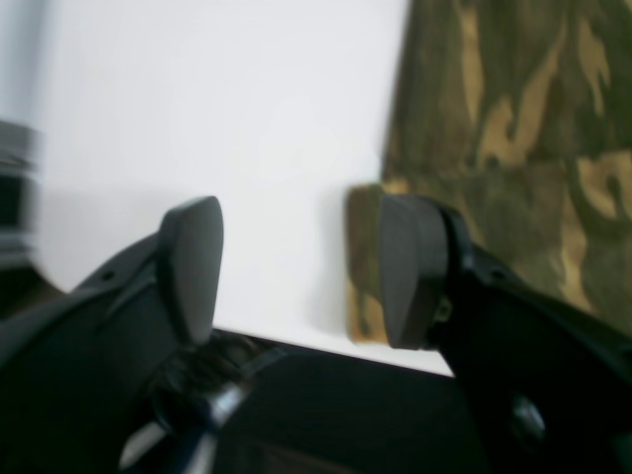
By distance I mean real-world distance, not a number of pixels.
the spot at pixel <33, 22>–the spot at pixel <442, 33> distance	18.8 inches
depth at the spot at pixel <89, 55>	9.4 inches
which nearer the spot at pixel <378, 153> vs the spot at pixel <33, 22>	The spot at pixel <378, 153>
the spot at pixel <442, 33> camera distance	7.4 inches
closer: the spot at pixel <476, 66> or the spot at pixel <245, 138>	The spot at pixel <476, 66>
